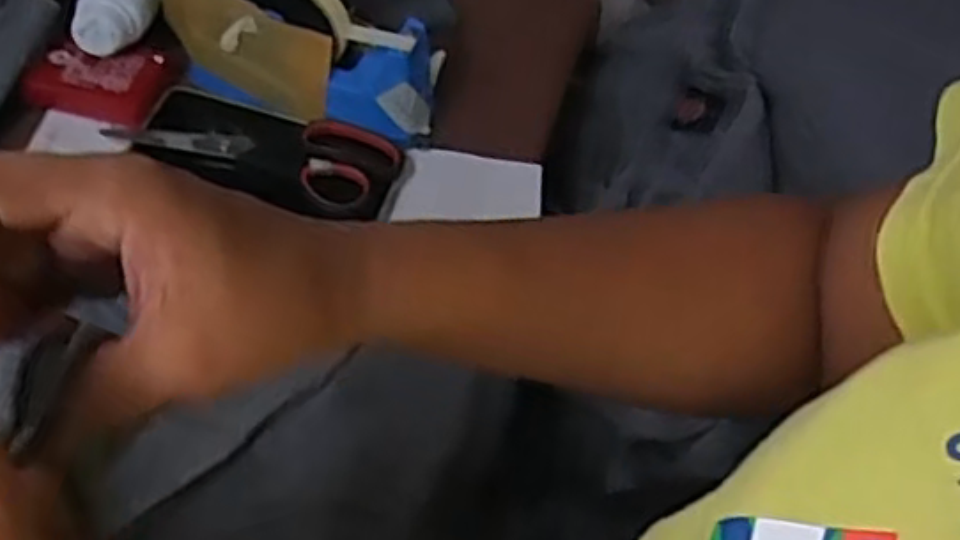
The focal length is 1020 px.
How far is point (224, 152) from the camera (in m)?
0.634
